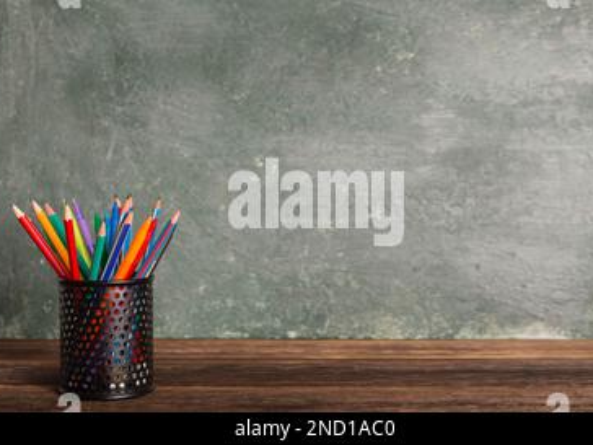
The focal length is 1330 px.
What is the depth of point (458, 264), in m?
1.396
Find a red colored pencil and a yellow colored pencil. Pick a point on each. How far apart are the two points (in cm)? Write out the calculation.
Red colored pencil: at (70, 243), depth: about 111.9 cm
Yellow colored pencil: at (51, 233), depth: about 114.0 cm
Gap in the image plane: about 2.2 cm
Depth gap = 114.0 - 111.9 = 2.1 cm
Straight-line distance = sqrt(gap in the image plane^2 + depth gap^2) = sqrt(2.2^2 + 2.1^2) = 3.0 cm
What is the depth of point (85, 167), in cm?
140.0
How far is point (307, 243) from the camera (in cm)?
140.0
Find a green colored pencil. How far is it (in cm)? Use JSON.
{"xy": [64, 237], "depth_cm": 114.5}
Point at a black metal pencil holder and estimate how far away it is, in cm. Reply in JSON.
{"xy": [106, 338], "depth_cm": 110.9}
